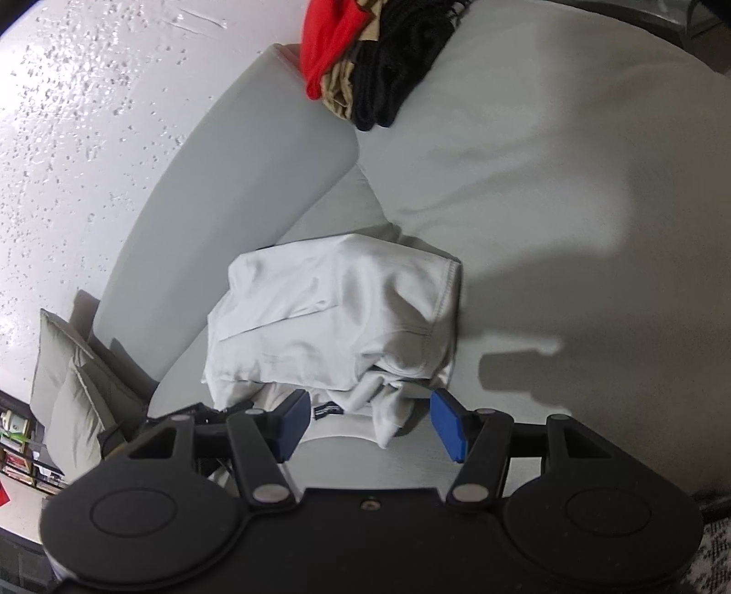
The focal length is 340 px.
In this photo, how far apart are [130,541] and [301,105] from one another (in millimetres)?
572

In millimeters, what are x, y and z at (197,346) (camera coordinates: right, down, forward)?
(-365, 59, 648)

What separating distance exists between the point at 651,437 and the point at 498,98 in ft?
0.811

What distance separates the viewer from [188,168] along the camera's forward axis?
52.0 centimetres

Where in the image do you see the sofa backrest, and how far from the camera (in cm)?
(219, 201), 55.0 cm

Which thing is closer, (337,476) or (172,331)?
(337,476)

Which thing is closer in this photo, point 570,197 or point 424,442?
point 570,197

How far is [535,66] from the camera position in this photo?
0.186 m

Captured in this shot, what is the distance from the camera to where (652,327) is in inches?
4.41

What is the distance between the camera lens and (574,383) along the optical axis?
14.3cm

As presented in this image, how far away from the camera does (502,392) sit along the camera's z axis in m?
0.180

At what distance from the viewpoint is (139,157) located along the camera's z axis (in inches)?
22.73

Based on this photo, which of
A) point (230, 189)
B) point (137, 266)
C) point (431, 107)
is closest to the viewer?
point (431, 107)

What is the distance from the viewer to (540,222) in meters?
0.173

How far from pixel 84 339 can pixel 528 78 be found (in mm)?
1324

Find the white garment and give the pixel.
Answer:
[338, 315]

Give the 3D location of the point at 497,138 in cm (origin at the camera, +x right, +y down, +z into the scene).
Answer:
(9.0, -12.9, 20.8)

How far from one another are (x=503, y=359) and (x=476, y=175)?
0.133 metres

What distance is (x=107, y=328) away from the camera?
2.482ft
